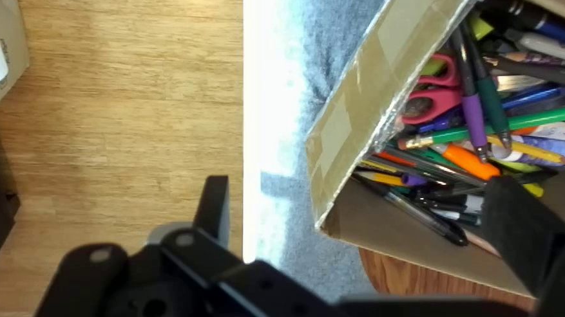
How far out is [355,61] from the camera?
0.351m

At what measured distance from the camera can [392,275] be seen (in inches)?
21.33

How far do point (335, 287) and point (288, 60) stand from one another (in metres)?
0.653

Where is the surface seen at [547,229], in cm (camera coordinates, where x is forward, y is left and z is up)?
(12.9, -7.1, -1.9)

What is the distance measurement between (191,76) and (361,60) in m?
1.080

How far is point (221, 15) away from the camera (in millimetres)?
1246

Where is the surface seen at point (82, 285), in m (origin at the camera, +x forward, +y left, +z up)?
(0.097, 0.041, -0.026)

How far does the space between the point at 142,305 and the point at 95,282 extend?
18mm

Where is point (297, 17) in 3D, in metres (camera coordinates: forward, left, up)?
(0.922, -0.030, 0.279)

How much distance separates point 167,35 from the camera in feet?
4.205

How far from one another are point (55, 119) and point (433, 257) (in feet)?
4.430

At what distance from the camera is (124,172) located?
5.133 ft

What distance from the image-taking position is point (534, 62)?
0.313 meters

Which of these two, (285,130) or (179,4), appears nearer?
(285,130)

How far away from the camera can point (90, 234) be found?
67.83 inches

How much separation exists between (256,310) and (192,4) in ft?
4.089

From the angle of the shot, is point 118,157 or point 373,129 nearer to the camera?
point 373,129

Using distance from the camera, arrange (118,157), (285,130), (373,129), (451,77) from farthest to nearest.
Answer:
(118,157) → (285,130) → (451,77) → (373,129)

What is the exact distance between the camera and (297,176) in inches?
43.44

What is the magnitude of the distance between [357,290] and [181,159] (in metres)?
0.684

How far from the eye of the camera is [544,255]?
0.131m

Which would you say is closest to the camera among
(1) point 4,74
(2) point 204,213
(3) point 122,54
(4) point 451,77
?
(2) point 204,213
